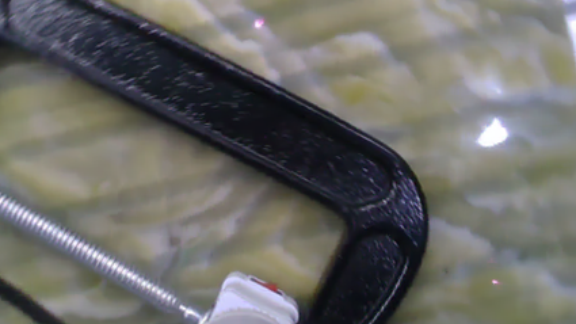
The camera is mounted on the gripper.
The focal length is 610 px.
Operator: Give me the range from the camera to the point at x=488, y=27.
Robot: ~339 millimeters
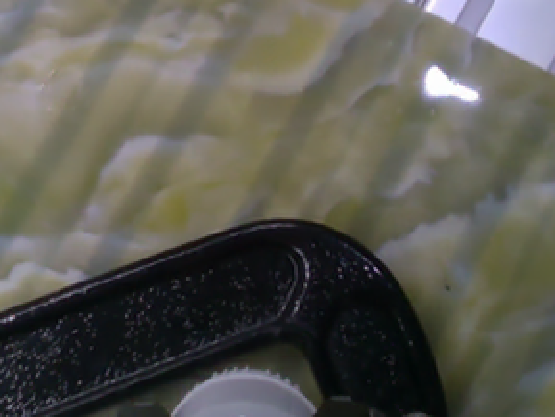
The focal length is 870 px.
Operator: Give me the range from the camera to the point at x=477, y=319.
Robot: ~323 millimeters
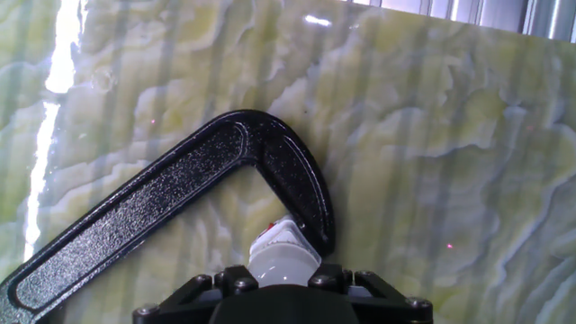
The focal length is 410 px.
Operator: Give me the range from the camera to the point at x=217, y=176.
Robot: ~313 millimeters
